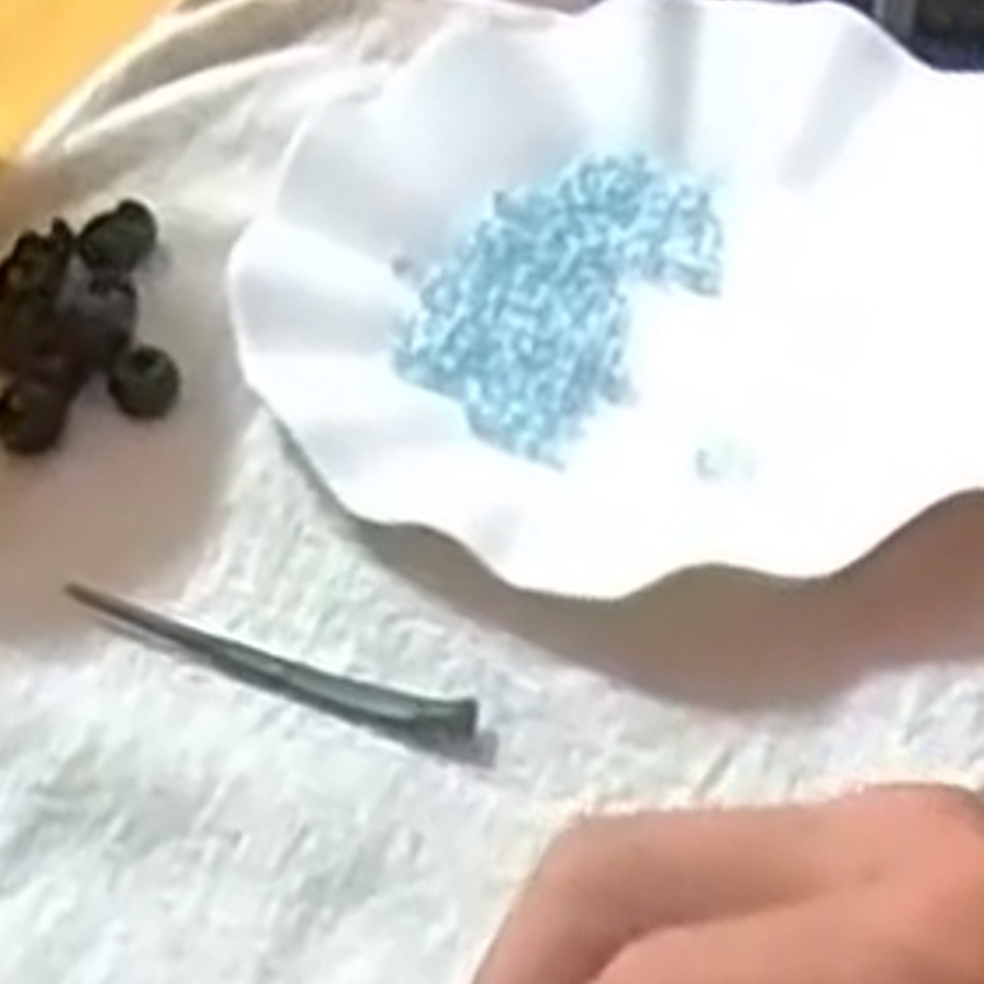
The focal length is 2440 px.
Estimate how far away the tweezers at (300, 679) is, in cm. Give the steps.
Edge pixels: (72, 601), (481, 721)
True span parallel to the image plane ≈ 8.4 cm
Span in the image = √((481 − 72)² + (721 − 601)²) = 426 px
Distance = focal length × true span ÷ span in the image = 2440 × 8.4 ÷ 426 = 48.1 cm
